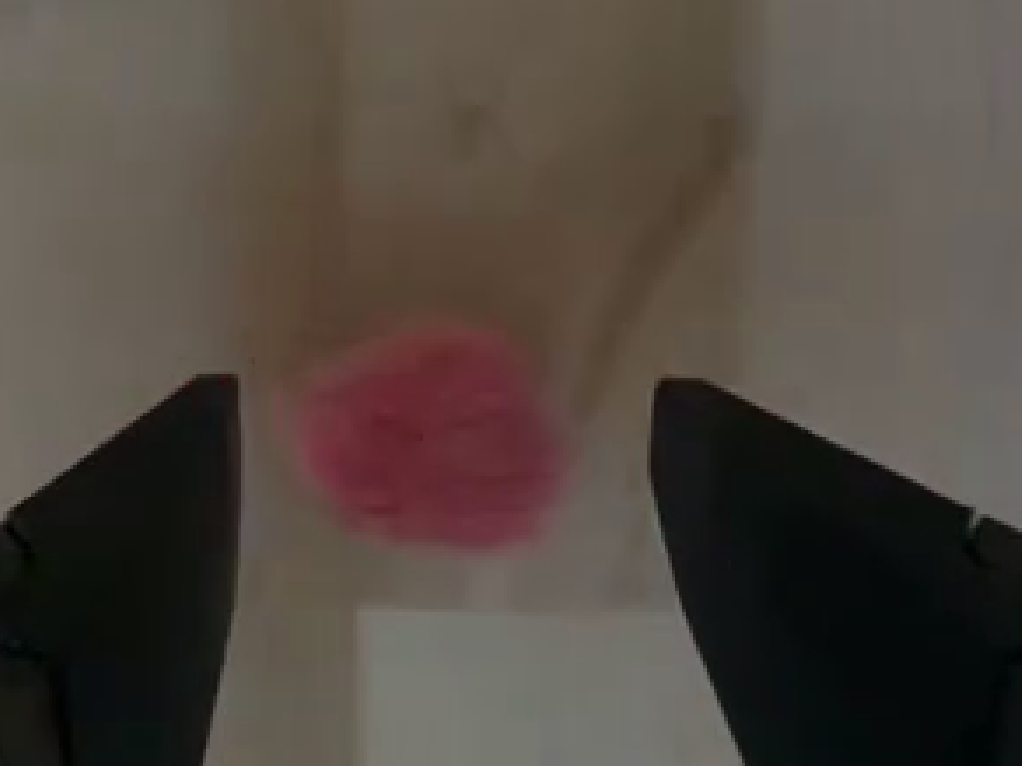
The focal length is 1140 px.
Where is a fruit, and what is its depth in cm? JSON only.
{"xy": [432, 442], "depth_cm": 12.9}
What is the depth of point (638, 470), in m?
0.137
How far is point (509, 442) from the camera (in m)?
0.130
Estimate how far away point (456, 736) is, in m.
0.145
